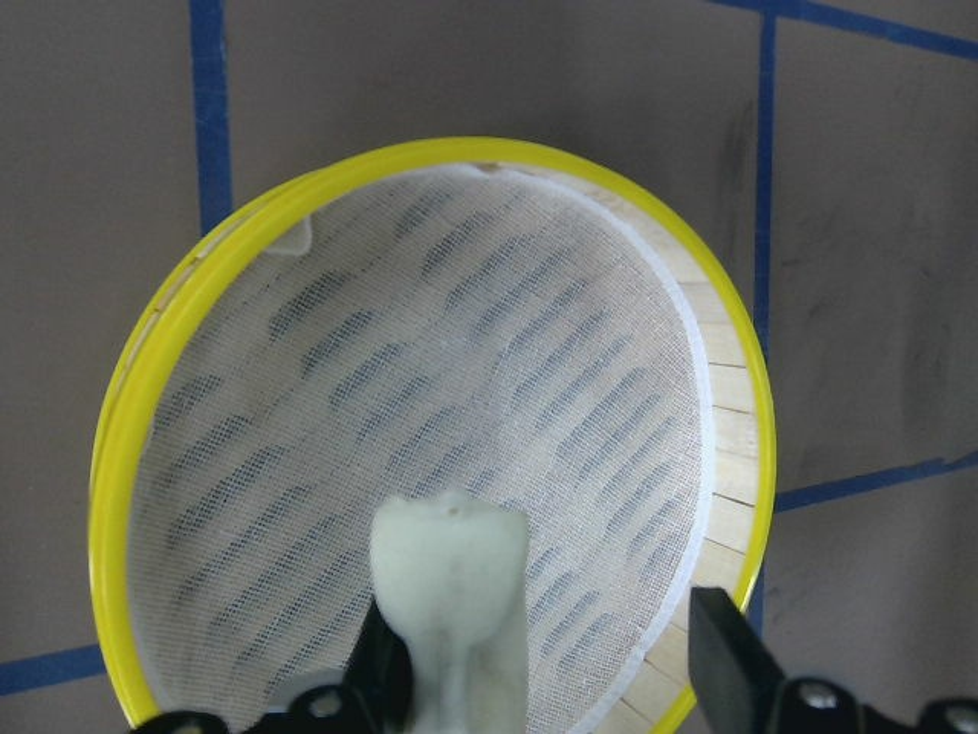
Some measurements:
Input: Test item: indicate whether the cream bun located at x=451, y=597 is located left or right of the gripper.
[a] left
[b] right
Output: a
